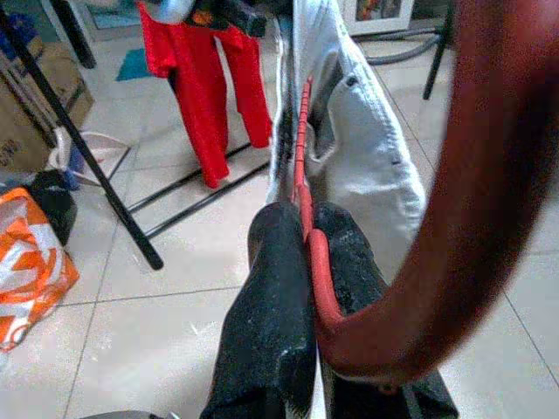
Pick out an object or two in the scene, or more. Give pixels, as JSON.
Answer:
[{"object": "dark red wire hanger", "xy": [472, 174]}]

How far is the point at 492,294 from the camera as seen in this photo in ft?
0.197

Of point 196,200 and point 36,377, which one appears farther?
point 196,200

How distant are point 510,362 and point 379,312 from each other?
90.5cm

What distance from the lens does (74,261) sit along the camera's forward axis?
1.106 metres

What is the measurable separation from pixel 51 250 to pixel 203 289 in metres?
0.433

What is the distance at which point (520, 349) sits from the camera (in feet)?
2.518

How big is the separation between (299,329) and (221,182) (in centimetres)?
118.8

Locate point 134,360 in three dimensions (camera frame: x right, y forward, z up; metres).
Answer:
(-0.347, 0.856, -0.379)

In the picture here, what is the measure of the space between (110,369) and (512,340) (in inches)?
37.21

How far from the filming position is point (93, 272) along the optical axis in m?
1.068

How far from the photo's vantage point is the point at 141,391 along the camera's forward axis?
0.812 m

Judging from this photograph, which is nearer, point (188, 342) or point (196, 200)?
point (188, 342)

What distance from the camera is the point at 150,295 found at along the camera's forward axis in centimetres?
97.8

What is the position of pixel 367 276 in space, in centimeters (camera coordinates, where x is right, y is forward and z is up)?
(1.7, 6.6, -1.3)

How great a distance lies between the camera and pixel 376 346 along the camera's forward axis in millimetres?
62

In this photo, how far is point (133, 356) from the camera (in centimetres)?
86.3

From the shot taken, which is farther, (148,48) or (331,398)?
(148,48)
